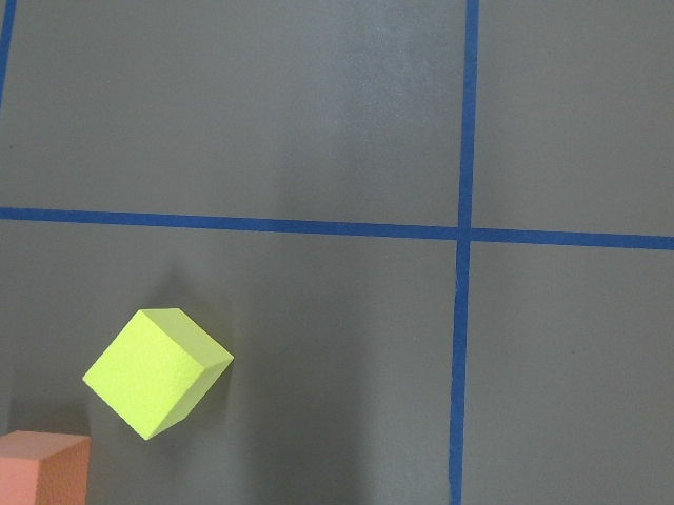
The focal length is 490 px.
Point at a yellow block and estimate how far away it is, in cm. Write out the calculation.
Position in the image: (158, 371)
Edges: (117, 414), (197, 324)
Size in pixels = sqrt((197 - 117)^2 + (414 - 324)^2) = 120 px
Actual size ≈ 8.1 cm
Distance from the camera = focal length * actual size / size in pixels = 490 * 8.1 / 120 = 33.1 cm
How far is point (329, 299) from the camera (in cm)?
37.5
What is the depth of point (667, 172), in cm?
36.2
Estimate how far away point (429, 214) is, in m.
0.375
